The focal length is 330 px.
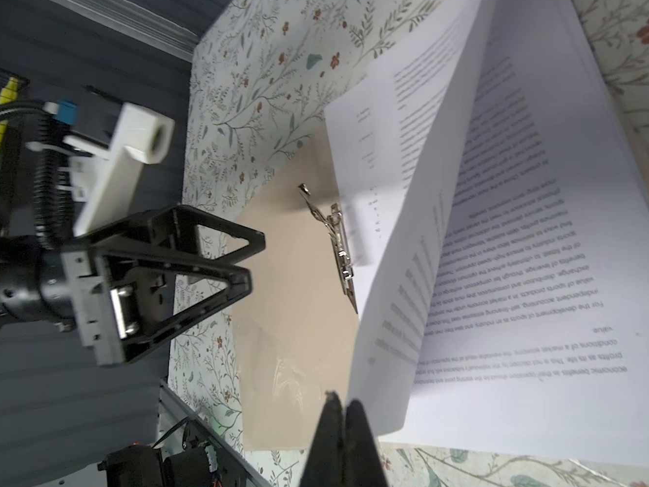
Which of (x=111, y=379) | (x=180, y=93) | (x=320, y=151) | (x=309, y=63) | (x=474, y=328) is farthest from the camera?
(x=180, y=93)

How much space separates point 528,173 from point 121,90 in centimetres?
81.5

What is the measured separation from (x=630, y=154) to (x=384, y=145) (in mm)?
178

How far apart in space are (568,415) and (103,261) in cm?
26.5

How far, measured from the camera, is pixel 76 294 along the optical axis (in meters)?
0.196

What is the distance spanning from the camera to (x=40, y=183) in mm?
210

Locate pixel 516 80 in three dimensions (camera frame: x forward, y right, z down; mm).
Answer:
(211, 131, -104)

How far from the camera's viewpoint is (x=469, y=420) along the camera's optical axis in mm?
224

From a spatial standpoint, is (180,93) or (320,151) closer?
(320,151)

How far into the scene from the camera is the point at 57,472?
0.662 meters

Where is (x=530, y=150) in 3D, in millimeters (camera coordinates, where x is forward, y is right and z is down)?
(202, 134, -57)

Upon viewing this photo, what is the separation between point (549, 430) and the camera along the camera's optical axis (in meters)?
0.187

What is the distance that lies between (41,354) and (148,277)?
63.0 cm

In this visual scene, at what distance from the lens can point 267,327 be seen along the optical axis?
439mm

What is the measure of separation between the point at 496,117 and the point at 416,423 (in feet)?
0.727

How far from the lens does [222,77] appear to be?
2.024 feet

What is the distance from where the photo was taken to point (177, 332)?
201mm

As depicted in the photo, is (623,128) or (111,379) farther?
(111,379)

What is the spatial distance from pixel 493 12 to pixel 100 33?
79.8cm

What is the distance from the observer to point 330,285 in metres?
0.346

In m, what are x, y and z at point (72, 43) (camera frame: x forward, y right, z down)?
(0.673, -0.497, -0.374)

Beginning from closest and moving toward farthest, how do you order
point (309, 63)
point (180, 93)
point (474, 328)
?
point (474, 328) → point (309, 63) → point (180, 93)

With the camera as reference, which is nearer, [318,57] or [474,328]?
[474,328]
